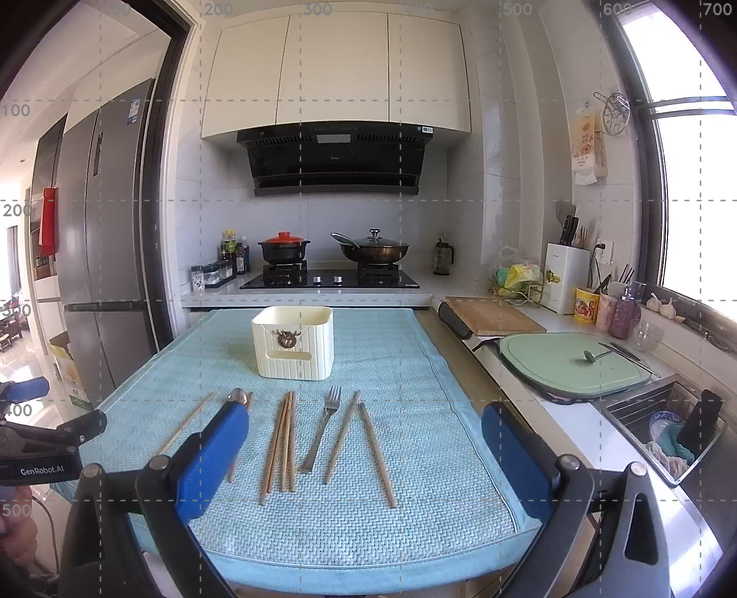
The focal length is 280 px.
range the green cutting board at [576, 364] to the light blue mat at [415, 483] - 16 in
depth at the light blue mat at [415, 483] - 13 in
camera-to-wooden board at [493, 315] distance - 29 in
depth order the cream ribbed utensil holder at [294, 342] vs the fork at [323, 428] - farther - the cream ribbed utensil holder
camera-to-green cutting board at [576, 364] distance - 18 in
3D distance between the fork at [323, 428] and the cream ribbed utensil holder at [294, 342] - 7 in
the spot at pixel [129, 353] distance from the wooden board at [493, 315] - 60 in
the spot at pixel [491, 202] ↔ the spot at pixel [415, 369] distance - 32 in
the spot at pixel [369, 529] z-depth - 10 in
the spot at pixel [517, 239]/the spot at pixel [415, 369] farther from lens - the spot at pixel [517, 239]
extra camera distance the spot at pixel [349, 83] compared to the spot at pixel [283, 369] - 14 in
